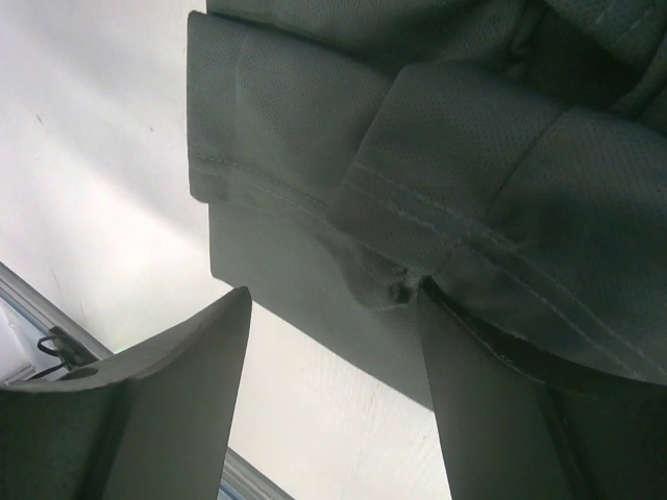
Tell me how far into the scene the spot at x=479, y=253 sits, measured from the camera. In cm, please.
12.2 cm
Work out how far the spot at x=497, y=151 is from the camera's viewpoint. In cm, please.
10.8 cm
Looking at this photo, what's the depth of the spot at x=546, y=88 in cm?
11.0 cm
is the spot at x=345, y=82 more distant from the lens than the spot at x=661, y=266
Yes
